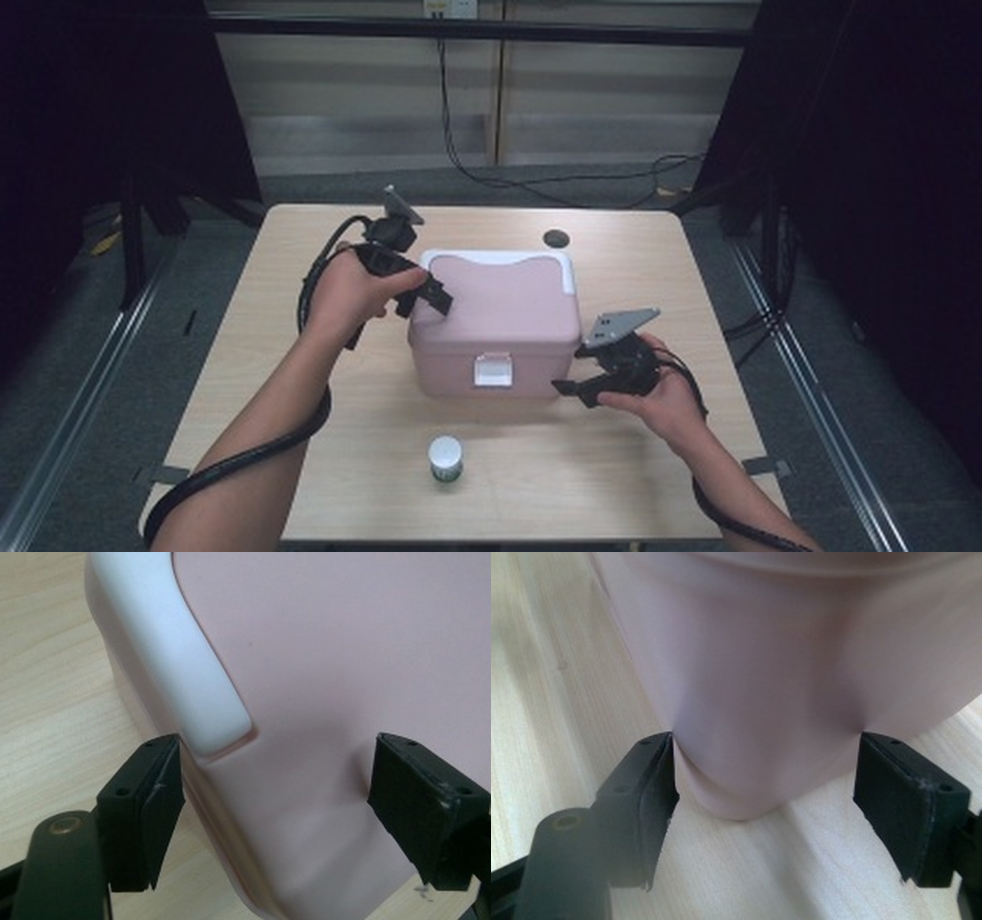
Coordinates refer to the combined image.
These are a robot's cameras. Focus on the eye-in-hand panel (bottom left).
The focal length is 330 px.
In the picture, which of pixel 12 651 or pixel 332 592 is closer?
pixel 332 592

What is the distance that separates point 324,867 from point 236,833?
0.029m

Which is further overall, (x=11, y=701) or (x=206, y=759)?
(x=11, y=701)

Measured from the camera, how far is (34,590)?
0.220 metres

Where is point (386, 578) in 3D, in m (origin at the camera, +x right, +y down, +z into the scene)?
(0.057, -0.063, 0.133)

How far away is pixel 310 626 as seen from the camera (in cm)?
11.3

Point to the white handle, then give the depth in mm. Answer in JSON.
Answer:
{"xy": [182, 651], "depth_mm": 93}

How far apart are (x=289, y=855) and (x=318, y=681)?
0.055 m

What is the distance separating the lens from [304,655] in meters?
0.109

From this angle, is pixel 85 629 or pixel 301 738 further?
pixel 85 629

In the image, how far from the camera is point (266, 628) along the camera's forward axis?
105 millimetres

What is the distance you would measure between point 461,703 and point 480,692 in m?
0.015

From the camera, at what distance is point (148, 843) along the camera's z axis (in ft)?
0.236

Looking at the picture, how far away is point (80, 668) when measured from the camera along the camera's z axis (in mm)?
224

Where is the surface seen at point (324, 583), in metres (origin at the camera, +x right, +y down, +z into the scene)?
(0.029, -0.055, 0.120)

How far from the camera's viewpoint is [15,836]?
20.2cm

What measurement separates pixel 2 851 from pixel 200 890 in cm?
12.6

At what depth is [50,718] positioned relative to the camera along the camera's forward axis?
0.215 m
